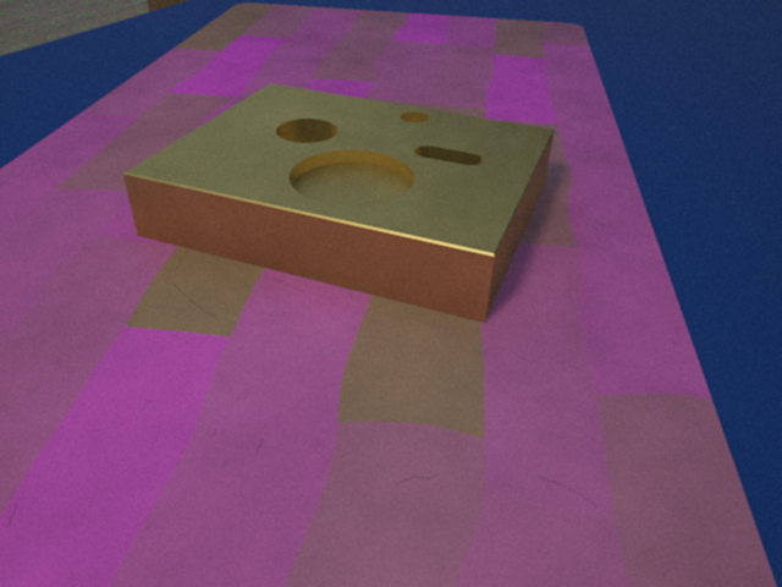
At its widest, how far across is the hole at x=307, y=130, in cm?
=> 2.8
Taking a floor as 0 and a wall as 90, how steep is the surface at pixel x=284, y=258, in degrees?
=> 90
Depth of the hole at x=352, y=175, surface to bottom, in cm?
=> 0.6
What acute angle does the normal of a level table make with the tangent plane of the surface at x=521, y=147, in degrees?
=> 90
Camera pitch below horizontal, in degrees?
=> 36
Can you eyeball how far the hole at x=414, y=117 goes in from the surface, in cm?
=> 0.5
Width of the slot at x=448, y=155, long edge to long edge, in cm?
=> 1.2
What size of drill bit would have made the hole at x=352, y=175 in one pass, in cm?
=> 5.0
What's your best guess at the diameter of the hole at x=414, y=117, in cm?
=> 1.4
